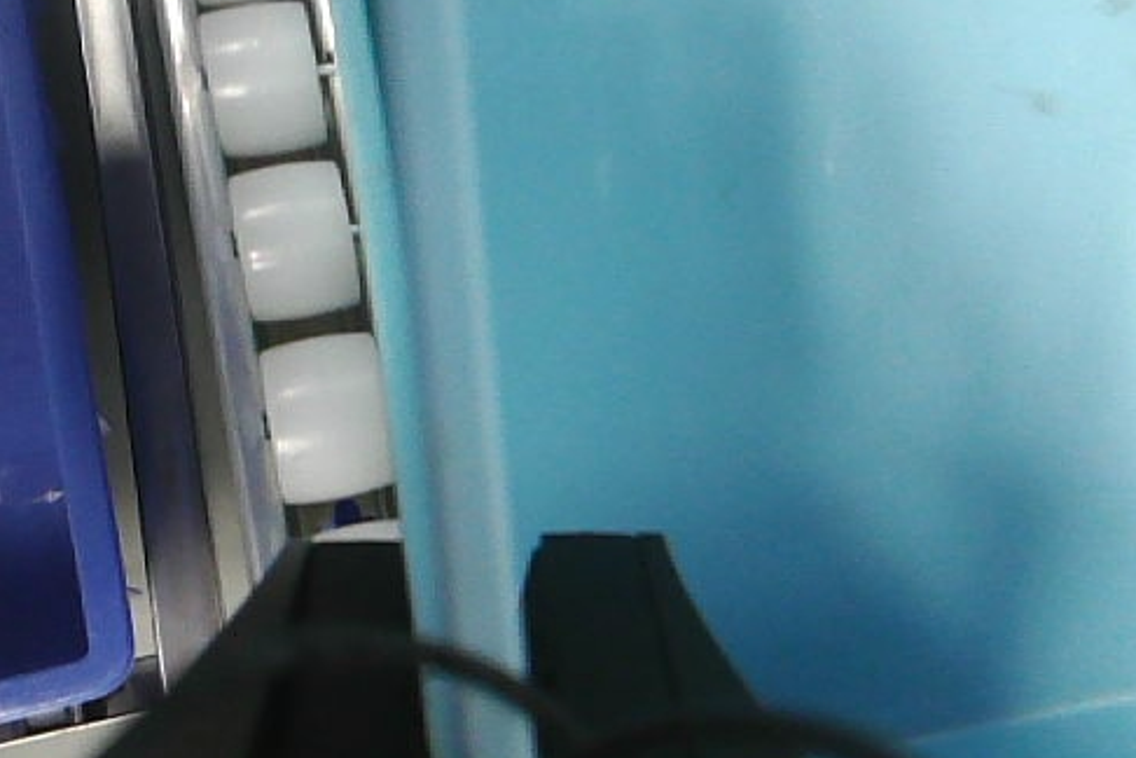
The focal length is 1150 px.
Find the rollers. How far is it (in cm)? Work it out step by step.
Pixel: (295, 242)
Edges: (280, 164), (311, 316)
Apparent size = sqrt((311 - 280)**2 + (316 - 164)**2) = 155 px
Actual size ~ 3.2 cm
Distance from the camera = focal length * actual size / apparent size = 1150 * 3.2 / 155 = 23.7 cm
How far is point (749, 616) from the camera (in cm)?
18.1
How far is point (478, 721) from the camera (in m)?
0.089
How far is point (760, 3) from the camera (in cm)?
17.8
